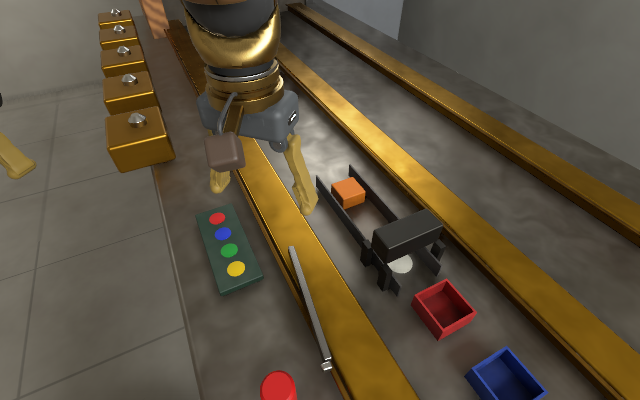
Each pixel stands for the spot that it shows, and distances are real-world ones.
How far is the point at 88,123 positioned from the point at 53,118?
31.0 cm

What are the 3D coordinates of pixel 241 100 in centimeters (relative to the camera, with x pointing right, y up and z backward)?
(-6.5, 8.3, -27.4)

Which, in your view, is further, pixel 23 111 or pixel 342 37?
pixel 23 111

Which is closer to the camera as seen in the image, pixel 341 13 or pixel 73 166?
pixel 341 13

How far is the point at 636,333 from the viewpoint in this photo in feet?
1.511

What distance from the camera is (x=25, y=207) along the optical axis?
1.824 metres

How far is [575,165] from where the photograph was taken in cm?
72.6

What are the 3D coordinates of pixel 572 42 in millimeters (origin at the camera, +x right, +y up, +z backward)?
(1294, 807, -1686)

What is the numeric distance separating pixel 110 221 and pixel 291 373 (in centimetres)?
171.0

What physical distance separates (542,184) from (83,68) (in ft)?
11.219

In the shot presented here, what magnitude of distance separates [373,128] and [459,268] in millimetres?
387

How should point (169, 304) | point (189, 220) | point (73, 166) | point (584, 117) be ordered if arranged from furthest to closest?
point (73, 166) > point (584, 117) > point (169, 304) > point (189, 220)

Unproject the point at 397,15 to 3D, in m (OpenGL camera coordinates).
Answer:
(0.567, 1.349, -2.405)

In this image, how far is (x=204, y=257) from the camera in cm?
55.4

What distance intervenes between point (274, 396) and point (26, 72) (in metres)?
3.465

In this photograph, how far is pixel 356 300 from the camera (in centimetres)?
46.8

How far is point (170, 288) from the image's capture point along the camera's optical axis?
1.464 metres

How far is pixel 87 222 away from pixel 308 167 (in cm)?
159.2

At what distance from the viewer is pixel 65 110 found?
8.455ft

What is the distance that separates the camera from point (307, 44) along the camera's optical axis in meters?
1.249

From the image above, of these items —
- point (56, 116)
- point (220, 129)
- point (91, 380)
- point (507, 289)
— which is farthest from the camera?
point (56, 116)

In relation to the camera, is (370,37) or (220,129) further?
(370,37)

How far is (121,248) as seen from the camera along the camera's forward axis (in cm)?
162.2
